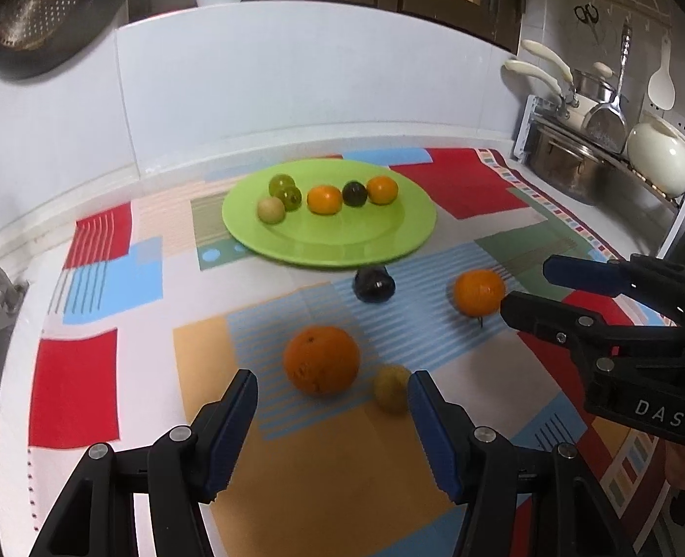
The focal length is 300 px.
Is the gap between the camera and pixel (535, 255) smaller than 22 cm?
no
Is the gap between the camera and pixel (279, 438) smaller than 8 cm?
no
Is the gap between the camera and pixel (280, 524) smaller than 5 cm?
no
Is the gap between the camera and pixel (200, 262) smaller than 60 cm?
yes
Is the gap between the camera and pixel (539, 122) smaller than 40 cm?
no
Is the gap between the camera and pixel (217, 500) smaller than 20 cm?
yes
